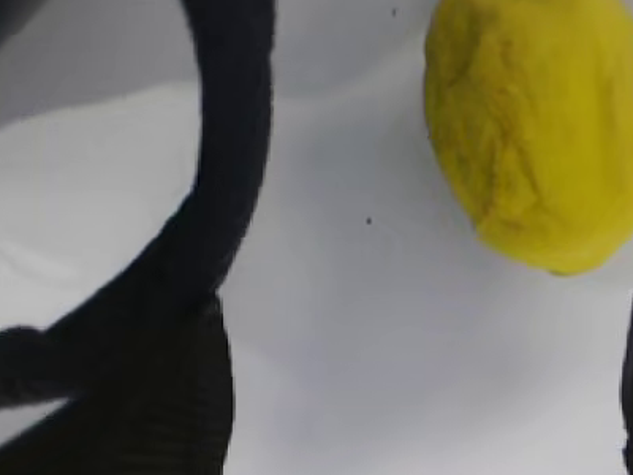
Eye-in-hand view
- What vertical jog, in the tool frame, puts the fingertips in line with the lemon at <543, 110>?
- up: 21 millimeters
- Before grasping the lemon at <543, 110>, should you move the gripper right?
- yes
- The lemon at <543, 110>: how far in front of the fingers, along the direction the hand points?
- approx. 52 millimeters
